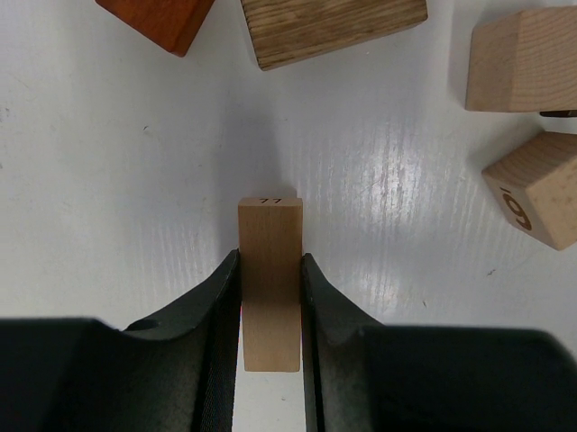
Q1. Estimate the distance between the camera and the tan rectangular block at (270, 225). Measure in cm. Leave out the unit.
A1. 13.5

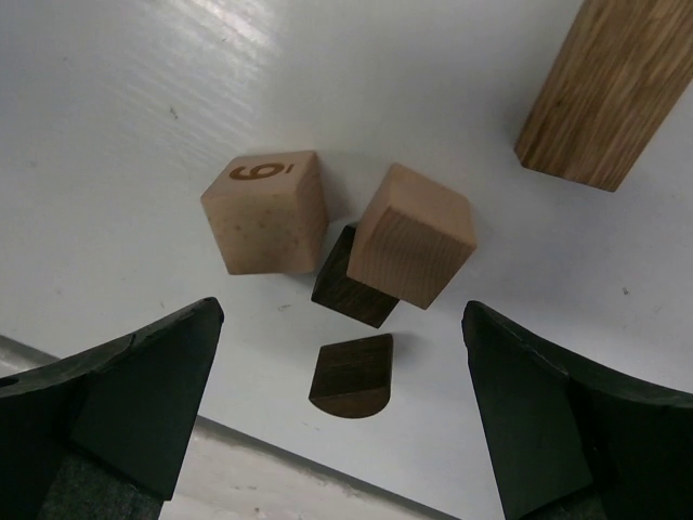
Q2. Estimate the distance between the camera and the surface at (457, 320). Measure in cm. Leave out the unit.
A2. 18.1

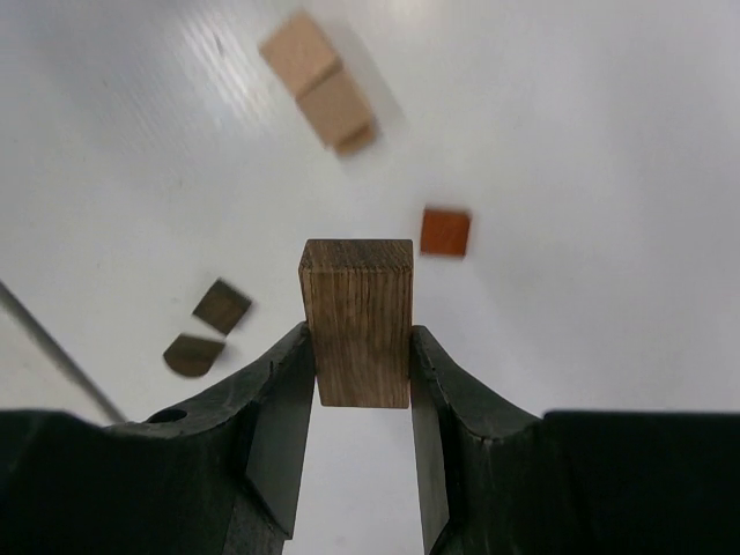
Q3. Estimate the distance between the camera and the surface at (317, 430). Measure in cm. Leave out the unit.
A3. 37.6

